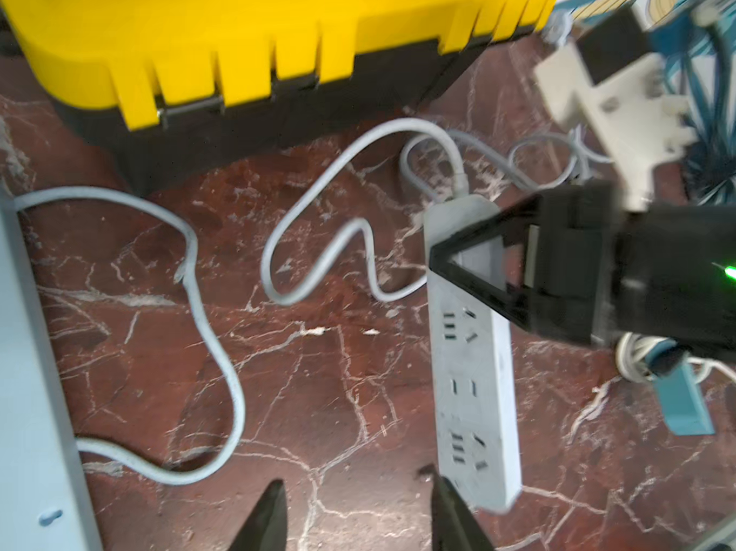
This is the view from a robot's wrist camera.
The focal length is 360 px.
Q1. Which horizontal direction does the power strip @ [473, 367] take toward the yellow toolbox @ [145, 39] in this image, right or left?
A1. left

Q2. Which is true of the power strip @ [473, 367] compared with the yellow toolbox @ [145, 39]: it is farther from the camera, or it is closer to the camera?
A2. farther

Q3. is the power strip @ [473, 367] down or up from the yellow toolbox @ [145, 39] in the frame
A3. down

